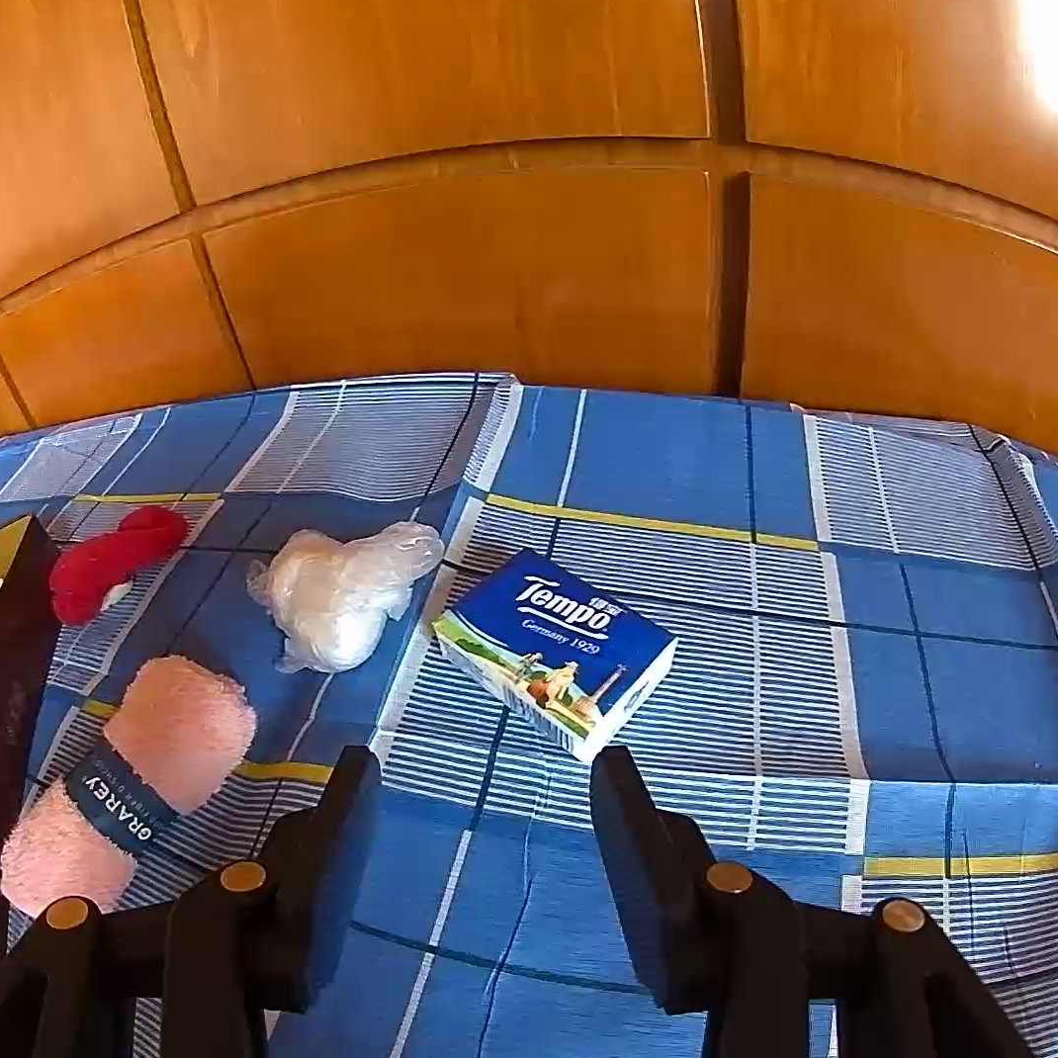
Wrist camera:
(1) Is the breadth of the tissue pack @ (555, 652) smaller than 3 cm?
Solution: no
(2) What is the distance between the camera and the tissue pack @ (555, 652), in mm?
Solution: 203 mm
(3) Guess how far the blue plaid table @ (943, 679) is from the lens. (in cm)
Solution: 20.0 cm
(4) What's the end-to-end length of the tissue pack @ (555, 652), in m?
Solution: 0.074 m
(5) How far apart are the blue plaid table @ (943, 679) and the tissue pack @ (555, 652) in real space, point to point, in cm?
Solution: 16.9 cm
